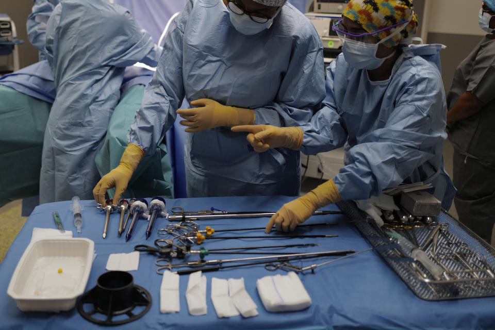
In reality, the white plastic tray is 16 centimetres wide.
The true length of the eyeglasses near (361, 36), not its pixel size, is 19 centimetres.
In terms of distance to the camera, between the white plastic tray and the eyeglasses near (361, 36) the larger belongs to the eyeglasses.
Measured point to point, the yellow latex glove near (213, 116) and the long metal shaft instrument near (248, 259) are 44 centimetres apart.
